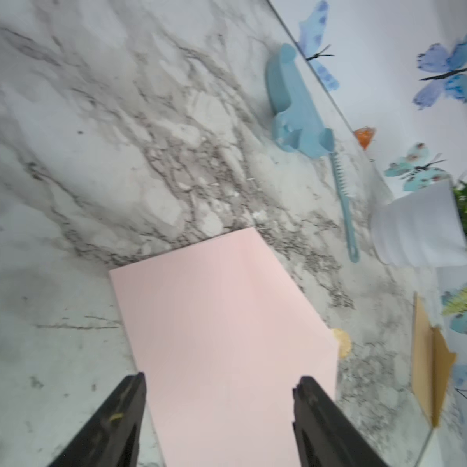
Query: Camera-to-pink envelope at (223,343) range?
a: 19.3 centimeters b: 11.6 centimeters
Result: a
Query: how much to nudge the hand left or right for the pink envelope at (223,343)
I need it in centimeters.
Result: right by 0.5 centimeters
